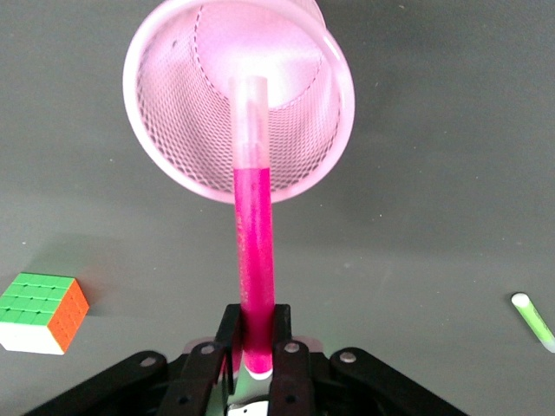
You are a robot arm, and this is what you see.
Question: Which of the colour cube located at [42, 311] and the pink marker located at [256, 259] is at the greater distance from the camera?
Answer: The colour cube

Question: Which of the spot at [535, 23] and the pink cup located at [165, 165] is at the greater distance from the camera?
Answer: The spot at [535, 23]

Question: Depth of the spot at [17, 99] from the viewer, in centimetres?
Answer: 23.4 cm

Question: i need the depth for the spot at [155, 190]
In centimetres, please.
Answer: 28.3 cm

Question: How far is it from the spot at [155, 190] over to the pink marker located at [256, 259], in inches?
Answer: 6.9 in

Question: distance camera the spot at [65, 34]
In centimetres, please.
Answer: 20.5 cm

